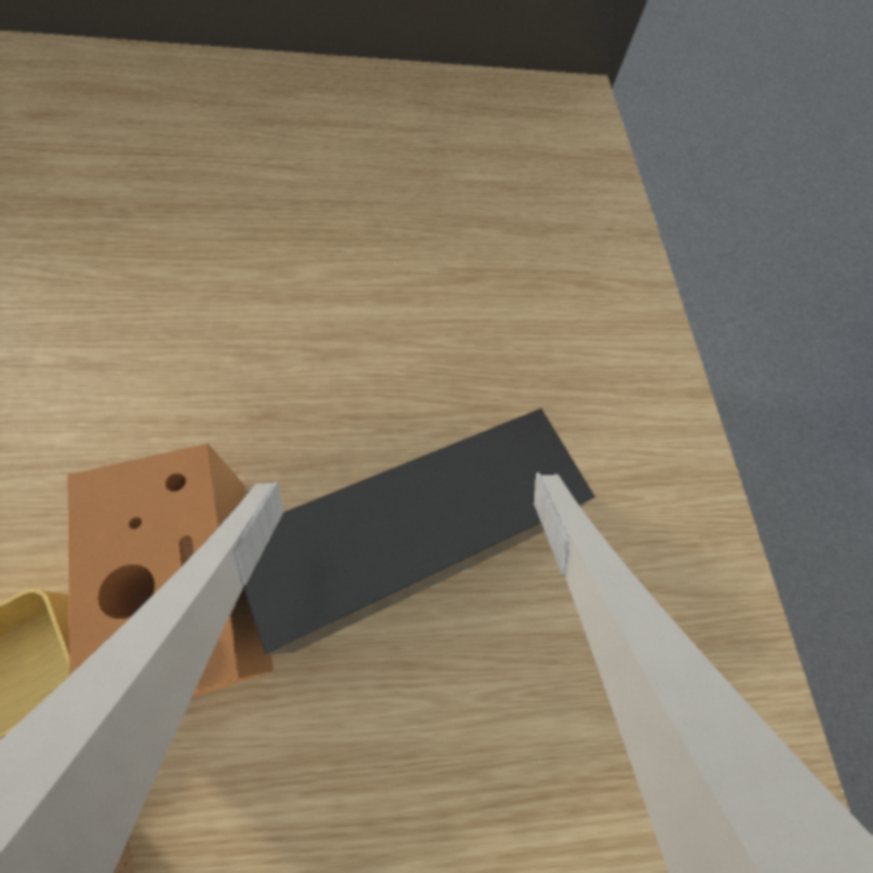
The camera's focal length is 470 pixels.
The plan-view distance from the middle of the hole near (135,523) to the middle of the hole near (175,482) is 2.5 cm.
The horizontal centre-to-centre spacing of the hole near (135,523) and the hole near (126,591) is 3.1 cm.
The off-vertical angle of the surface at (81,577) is 90°.
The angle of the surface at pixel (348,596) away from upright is 90°.
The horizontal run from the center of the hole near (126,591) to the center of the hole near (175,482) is 5.3 cm.
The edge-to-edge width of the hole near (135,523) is 0.6 cm.
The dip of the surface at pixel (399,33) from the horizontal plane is 90°.
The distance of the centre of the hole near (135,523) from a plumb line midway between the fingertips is 12.8 cm.
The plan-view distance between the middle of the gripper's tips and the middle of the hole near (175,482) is 11.6 cm.
